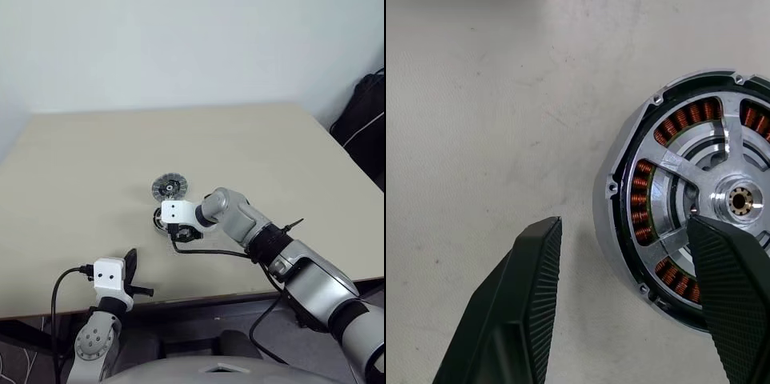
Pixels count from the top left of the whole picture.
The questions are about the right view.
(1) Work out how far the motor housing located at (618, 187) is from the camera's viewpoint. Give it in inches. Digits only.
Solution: 4.1
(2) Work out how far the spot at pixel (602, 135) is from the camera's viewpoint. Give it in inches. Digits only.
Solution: 5.2
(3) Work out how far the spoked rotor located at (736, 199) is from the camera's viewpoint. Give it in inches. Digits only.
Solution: 4.4
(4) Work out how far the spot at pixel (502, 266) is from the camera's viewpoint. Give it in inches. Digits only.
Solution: 2.9
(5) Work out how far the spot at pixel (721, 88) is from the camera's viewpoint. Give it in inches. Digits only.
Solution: 4.4
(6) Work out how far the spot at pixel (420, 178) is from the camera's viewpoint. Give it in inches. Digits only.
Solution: 4.7
